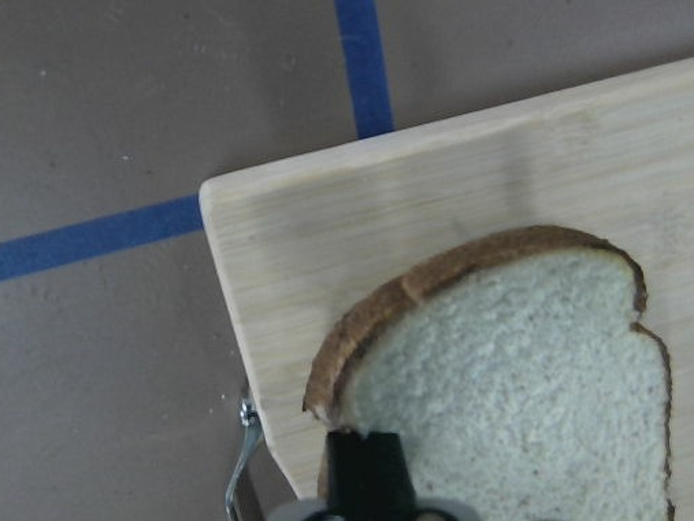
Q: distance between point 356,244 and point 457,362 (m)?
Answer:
About 0.039 m apart.
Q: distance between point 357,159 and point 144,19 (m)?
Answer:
About 0.059 m apart.
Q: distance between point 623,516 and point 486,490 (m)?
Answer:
About 0.055 m apart.
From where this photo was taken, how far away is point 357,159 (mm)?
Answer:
155 mm.
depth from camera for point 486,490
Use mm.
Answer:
Point 486,490 sits about 178 mm away.
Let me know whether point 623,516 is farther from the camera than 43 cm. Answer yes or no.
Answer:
No.
